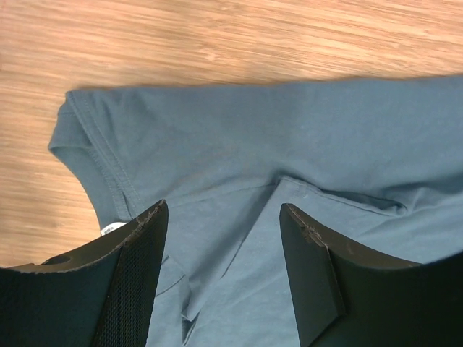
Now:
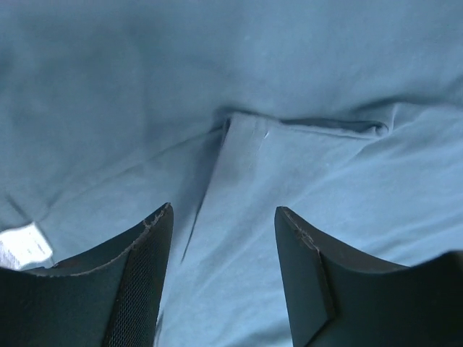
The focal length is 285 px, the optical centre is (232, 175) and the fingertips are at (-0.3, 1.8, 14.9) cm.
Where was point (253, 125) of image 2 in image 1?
[296, 187]
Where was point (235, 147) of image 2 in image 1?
[279, 200]
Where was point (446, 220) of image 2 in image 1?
out of view
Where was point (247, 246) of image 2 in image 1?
[275, 279]
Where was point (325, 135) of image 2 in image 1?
[352, 206]
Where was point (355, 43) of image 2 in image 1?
[388, 139]
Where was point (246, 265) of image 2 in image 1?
[272, 296]
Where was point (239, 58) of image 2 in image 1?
[296, 141]
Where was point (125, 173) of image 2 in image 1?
[201, 202]
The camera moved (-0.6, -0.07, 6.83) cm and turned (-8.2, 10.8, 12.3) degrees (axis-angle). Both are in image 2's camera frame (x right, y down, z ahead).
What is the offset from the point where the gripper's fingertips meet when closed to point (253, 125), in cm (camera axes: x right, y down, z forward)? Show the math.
Match in image 1: (296, 187)
Lens distortion: small, but the parallax is too slight for a reliable depth
Depth by eye ≈ 18.0 cm
Right of the camera = (x - centre x) * depth / focal length = (253 - 232) * 18.0 / 285 = 1.3 cm
Down from the camera = (y - centre y) * depth / focal length = (125 - 175) * 18.0 / 285 = -3.2 cm
From the fingertips = (right, down, depth) - fingertips = (1.3, -3.2, 18.0) - (-0.3, 1.8, 14.9) = (1.6, -5.0, 3.1) cm
Between the fingers? no
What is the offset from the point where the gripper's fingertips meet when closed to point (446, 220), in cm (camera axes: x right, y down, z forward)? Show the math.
Match in image 1: out of view, so can't triangulate
Depth by eye ≈ 29.1 cm
Right of the camera ≈ 22.2 cm
Down from the camera ≈ 4.7 cm
From the fingertips = (right, down, depth) - fingertips = (22.2, 4.7, 29.1) - (-0.3, 1.8, 14.9) = (22.5, 2.9, 14.2) cm
Between the fingers? no
